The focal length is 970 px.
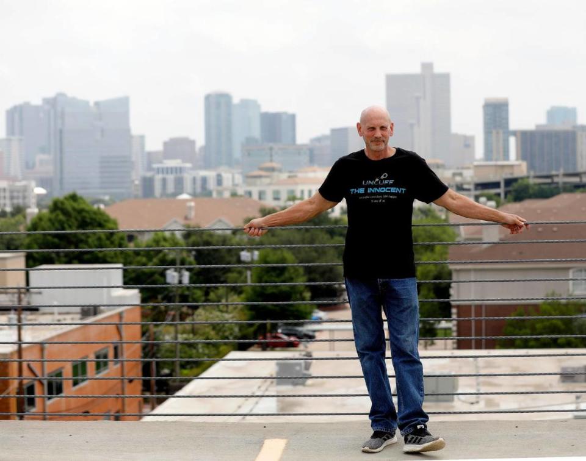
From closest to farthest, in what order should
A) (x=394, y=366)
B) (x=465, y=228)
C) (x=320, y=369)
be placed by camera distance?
(x=394, y=366) < (x=320, y=369) < (x=465, y=228)

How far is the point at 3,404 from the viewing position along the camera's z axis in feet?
74.7

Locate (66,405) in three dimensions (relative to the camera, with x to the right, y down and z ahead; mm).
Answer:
(-6189, 4786, 26484)

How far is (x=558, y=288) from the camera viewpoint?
44.2 metres

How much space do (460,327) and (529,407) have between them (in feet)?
33.3

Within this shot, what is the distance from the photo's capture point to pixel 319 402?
3050cm

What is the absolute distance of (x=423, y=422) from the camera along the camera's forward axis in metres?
4.45

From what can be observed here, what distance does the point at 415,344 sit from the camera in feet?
14.7

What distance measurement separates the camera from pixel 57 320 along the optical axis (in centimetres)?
3094

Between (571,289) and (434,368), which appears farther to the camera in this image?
(571,289)

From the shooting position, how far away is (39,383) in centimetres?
2453

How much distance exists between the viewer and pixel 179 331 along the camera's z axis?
46.8 meters

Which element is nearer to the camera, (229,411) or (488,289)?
(229,411)

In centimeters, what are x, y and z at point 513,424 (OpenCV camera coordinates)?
(113, 99, 496)

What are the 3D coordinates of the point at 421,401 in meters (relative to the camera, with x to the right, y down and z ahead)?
(0.59, 0.79, 4.45)

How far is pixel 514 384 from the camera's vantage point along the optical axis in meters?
33.6

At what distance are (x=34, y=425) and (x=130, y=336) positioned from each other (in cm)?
2869

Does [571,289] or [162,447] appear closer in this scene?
[162,447]

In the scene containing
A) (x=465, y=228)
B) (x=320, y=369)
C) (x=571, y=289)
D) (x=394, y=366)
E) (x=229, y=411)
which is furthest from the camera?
(x=465, y=228)

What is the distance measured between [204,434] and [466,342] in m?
38.4

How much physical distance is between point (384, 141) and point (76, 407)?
23394 millimetres

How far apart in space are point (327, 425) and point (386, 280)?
1.05 m

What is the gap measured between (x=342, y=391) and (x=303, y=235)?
35177mm
